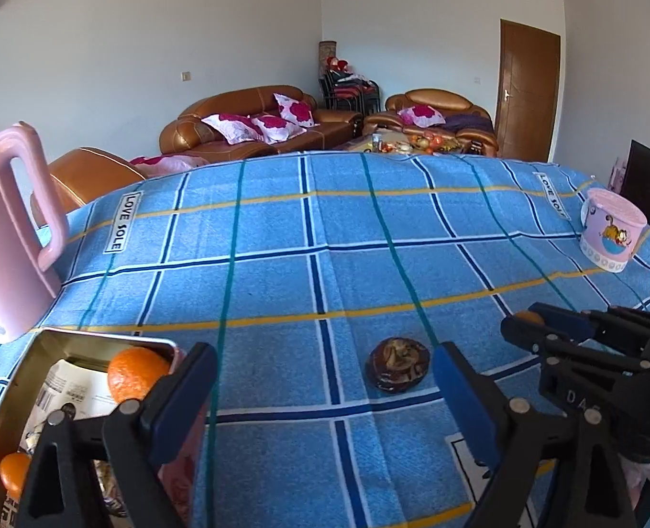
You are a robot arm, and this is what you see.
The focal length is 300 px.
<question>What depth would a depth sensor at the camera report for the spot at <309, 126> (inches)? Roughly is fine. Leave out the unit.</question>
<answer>107</answer>
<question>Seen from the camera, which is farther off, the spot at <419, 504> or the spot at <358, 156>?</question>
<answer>spot at <358, 156></answer>
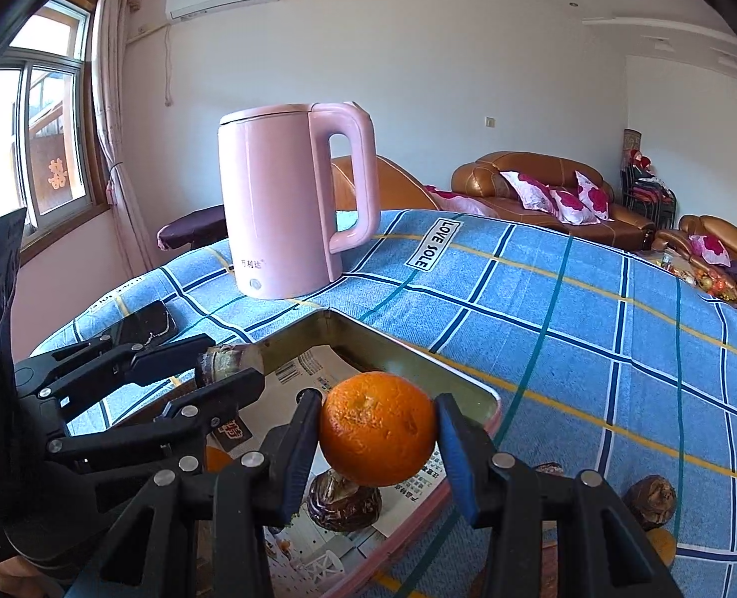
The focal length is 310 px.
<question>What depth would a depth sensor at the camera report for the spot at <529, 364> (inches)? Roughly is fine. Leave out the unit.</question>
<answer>9</answer>
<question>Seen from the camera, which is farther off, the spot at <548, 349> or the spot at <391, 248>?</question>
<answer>spot at <391, 248></answer>
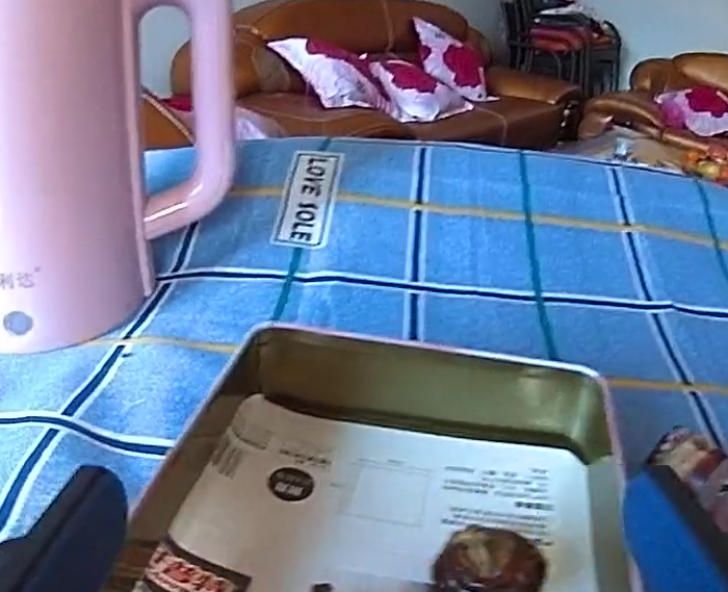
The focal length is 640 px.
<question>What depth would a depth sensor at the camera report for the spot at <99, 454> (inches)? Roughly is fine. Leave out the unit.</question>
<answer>10</answer>
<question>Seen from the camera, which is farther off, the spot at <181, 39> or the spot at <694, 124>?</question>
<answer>spot at <694, 124></answer>
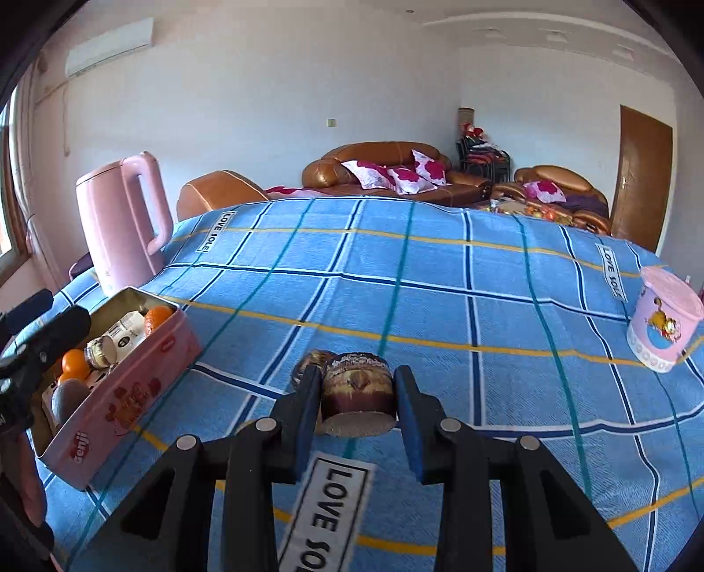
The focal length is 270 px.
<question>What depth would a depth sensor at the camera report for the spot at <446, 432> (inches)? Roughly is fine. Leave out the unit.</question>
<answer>3</answer>
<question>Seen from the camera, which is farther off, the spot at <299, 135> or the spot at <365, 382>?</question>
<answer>spot at <299, 135></answer>
